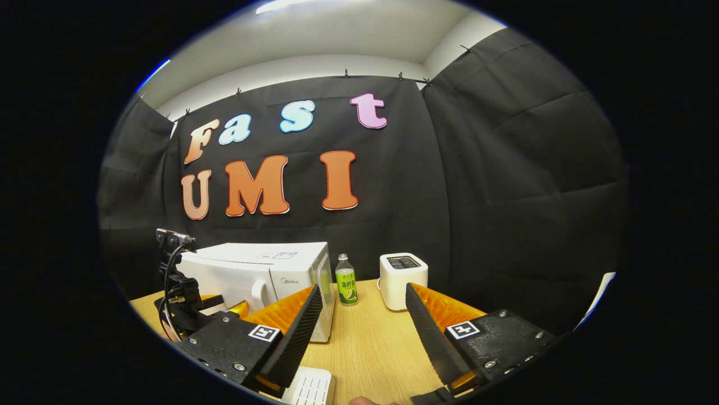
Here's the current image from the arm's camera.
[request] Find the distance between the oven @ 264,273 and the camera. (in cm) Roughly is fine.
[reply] 29 cm
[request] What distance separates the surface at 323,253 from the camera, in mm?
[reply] 470 mm
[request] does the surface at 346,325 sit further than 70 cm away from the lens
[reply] No
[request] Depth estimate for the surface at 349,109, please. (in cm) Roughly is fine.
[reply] 83 cm
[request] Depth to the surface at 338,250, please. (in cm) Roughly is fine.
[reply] 79 cm
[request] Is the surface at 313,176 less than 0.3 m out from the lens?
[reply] No
